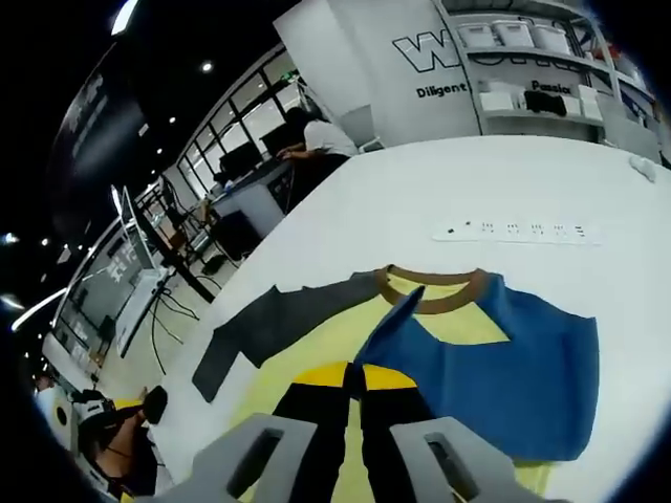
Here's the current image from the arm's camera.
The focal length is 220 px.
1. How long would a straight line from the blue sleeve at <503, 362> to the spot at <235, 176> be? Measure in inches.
Best guess: 107.8 inches.
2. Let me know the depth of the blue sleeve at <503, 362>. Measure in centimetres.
15.0 centimetres.
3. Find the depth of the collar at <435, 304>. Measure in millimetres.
The camera is 232 millimetres from the collar at <435, 304>.
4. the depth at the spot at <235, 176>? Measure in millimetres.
I'd estimate 2194 millimetres.
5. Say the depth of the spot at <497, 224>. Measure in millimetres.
The depth is 283 millimetres.
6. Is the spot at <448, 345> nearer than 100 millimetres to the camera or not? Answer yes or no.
No
